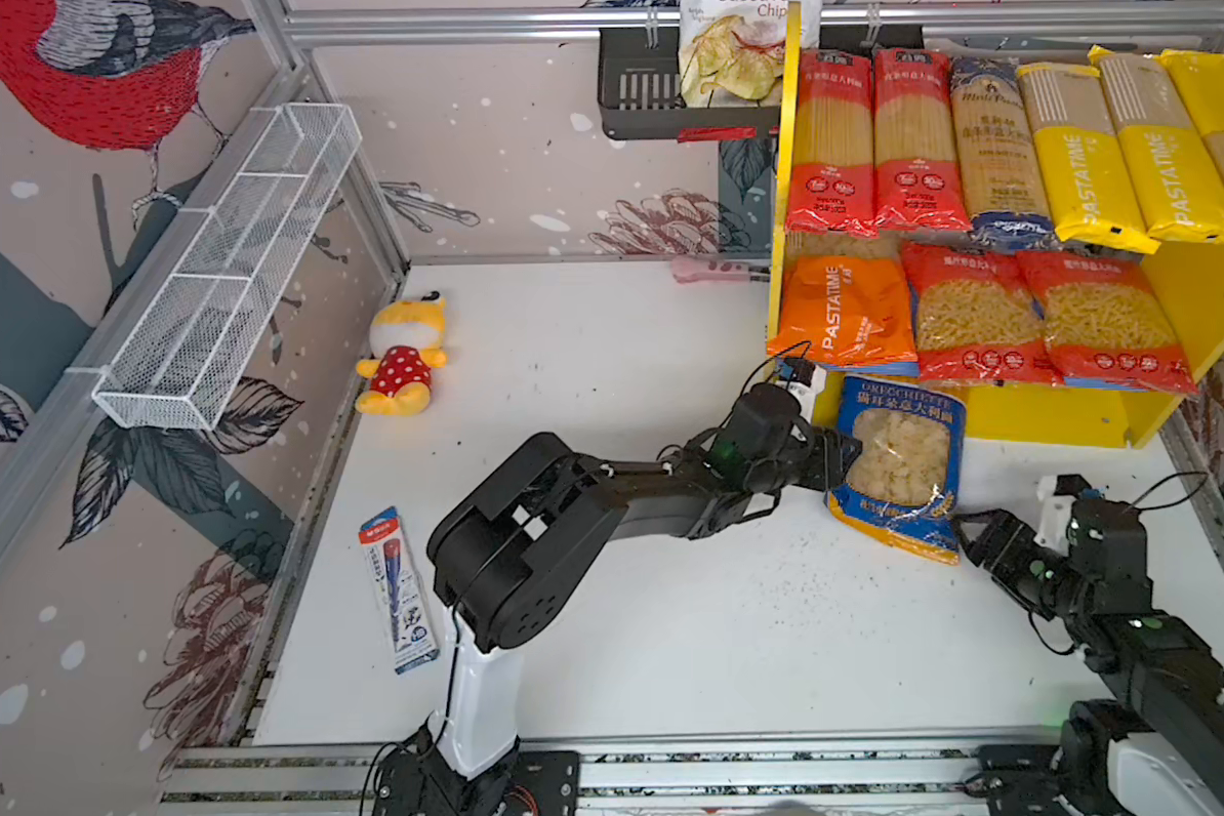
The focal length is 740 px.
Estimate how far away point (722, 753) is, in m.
0.781
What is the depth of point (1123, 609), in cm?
67.2
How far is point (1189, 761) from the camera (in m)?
0.548
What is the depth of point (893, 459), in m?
0.939
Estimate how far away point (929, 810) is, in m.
0.736
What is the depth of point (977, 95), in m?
0.781
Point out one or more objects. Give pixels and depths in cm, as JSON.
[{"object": "dark blue spaghetti bag", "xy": [1006, 189], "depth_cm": 69.0}, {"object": "yellow plush toy red dress", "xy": [406, 335], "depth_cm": 106.2}, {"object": "red Chuba cassava chips bag", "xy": [729, 50], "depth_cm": 88.7}]
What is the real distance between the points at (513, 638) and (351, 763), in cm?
44.2
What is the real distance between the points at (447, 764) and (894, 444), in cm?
59.8
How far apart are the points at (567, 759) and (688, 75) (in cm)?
77.2
